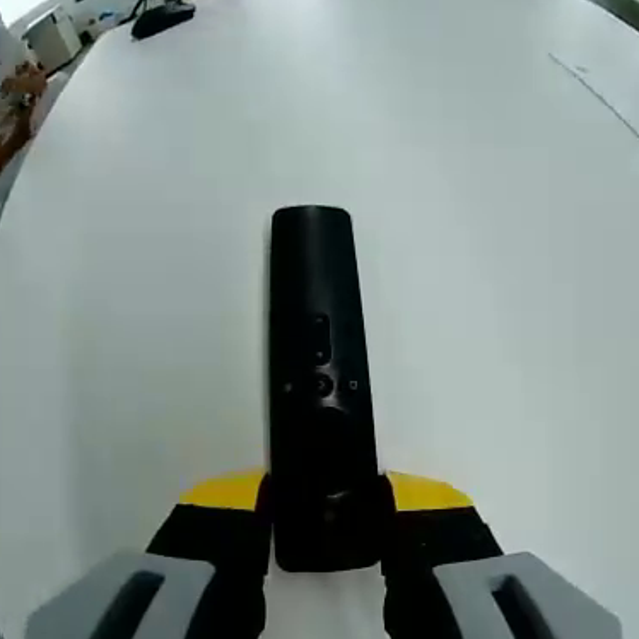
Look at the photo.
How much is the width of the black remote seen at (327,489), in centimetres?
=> About 3.5 cm.
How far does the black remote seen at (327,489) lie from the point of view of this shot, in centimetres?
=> Its depth is about 11.1 cm.
